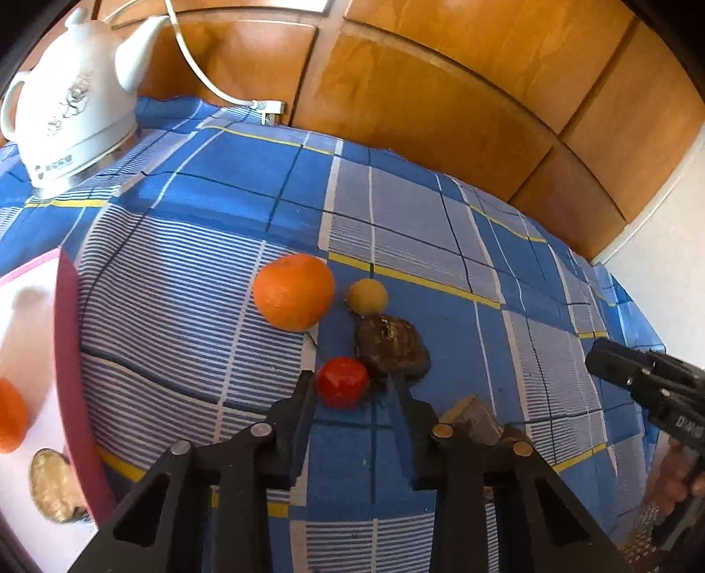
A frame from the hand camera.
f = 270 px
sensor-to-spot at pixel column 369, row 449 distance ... 0.125 m
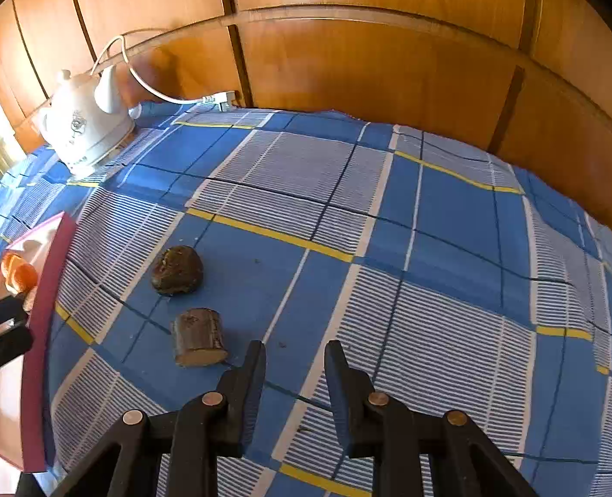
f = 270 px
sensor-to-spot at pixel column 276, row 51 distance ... 0.306 m
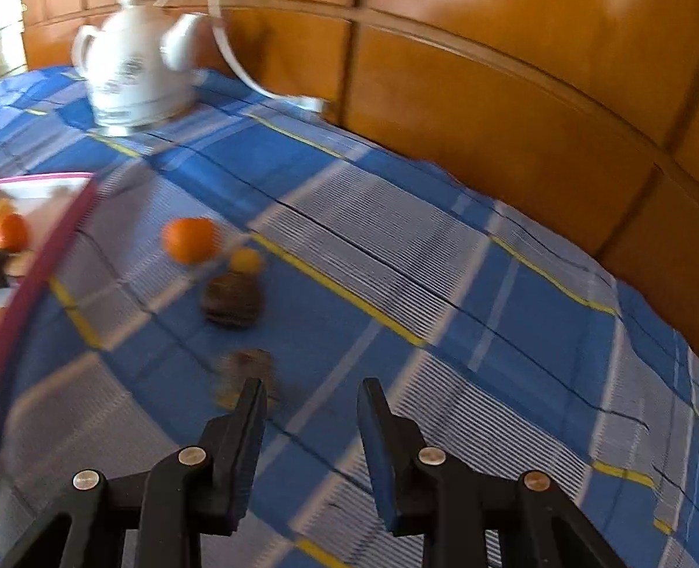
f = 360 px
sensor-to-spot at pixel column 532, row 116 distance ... 0.324 m
